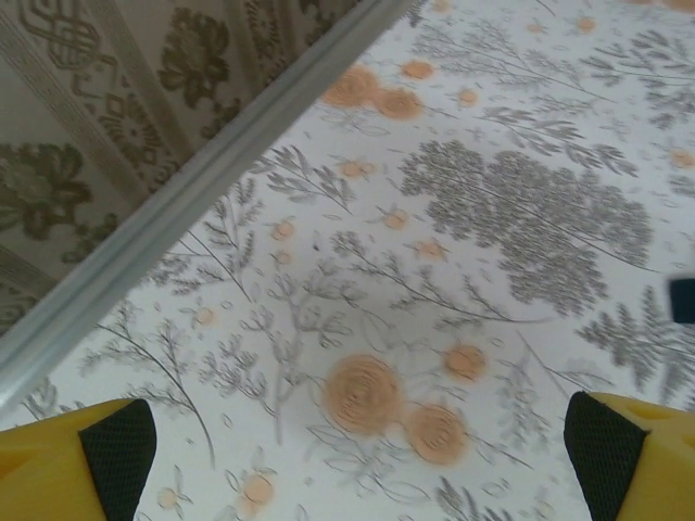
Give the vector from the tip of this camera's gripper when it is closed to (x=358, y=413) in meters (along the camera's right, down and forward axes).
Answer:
(0.002, 0.041, 0.117)

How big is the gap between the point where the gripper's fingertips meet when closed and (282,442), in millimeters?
129

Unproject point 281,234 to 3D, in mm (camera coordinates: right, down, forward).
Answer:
(-42, -16, 258)

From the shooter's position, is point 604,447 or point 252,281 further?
point 252,281

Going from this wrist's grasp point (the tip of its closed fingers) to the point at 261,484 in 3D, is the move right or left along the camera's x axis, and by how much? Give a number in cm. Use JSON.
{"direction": "left", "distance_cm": 4.4}

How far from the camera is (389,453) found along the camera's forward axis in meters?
0.202

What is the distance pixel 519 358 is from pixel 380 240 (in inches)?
3.97

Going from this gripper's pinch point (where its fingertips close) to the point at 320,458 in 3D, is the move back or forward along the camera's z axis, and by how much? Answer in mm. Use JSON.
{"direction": "forward", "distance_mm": 108}

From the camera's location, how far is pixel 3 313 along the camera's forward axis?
0.270 m

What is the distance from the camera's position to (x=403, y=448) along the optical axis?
0.203m

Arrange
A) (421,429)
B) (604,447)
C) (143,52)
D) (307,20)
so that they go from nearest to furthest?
(604,447) → (421,429) → (143,52) → (307,20)

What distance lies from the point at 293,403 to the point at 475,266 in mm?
126

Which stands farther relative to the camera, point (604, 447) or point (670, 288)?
point (670, 288)

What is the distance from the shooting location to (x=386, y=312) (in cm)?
23.4

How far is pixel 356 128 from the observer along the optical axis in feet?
0.970

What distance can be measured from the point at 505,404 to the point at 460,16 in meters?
0.308

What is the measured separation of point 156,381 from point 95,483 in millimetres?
158

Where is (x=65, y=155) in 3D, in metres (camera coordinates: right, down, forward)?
(-0.173, -0.064, 0.254)

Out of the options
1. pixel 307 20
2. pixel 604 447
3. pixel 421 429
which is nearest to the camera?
pixel 604 447

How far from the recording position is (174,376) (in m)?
0.221

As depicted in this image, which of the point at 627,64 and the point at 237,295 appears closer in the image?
the point at 237,295

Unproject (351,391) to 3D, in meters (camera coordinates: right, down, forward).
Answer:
(0.000, 0.066, 0.215)

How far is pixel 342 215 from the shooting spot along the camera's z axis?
0.863 feet

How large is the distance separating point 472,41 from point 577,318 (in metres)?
0.233

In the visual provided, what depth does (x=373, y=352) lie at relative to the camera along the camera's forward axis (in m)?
0.224

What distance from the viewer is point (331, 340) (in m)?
0.228

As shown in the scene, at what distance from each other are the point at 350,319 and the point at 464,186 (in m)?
0.115
